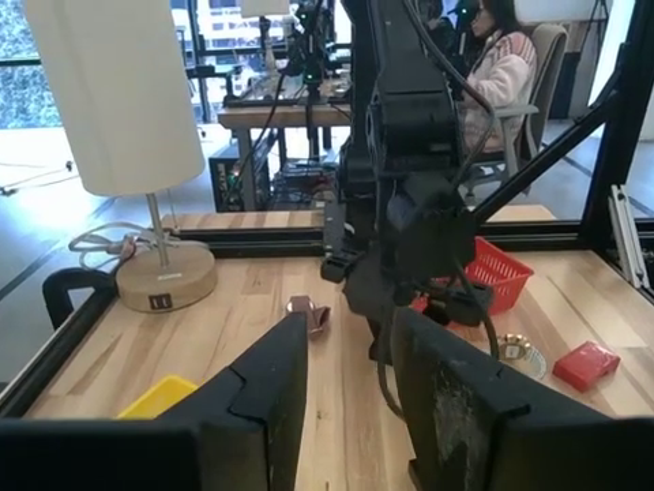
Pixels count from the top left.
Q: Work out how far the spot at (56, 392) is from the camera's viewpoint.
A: about 18.1in
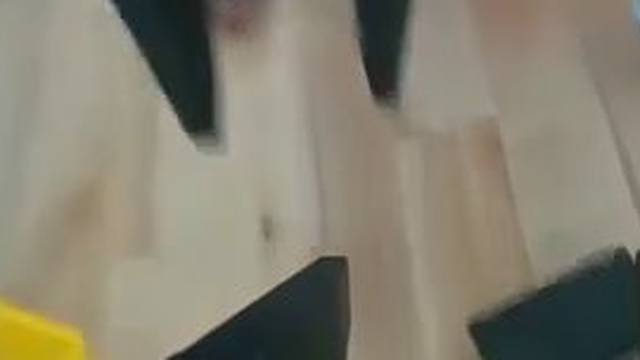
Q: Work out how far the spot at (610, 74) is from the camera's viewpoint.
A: about 12.1in
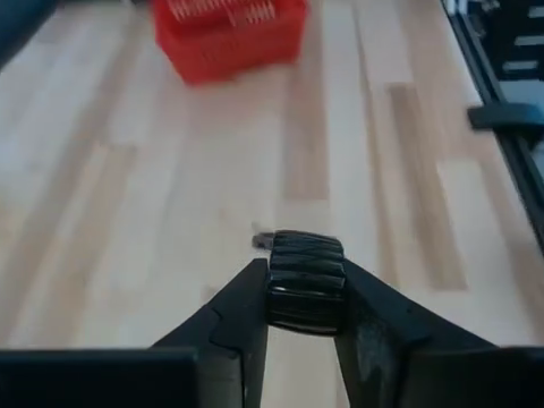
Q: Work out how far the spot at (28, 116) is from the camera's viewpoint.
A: about 15.5in
